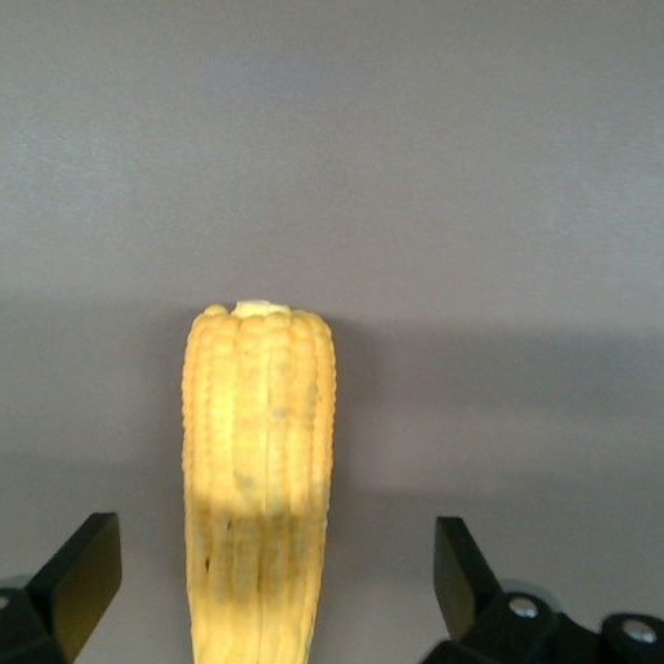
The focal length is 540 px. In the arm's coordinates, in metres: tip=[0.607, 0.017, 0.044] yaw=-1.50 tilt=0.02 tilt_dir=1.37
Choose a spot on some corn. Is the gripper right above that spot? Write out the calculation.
Corn: pixel (260, 360)
Going straight down, the gripper lands at: (283, 521)
Error right in the picture ≈ -0.005 m
Error up in the picture ≈ 0.052 m
Picture right, in the arm's axes = (cos(yaw), sin(yaw)) = (cos(-1.50), sin(-1.50)) = (0.071, -0.997)
Picture up, in the arm's axes = (-sin(yaw), cos(yaw)) = (0.997, 0.071)
Move = error right × picture right + error up × picture up = -0.005 × (0.071, -0.997) + 0.052 × (0.997, 0.071) = (0.051, 0.009) m
New position = tip + move = (0.607, 0.017) + (0.051, 0.009) = (0.658, 0.026) m
Length of the move = √(0.051² + 0.009²) = 0.052 m
Lined up (within 0.02 m)? 0.052 ≥ 0.02, so no
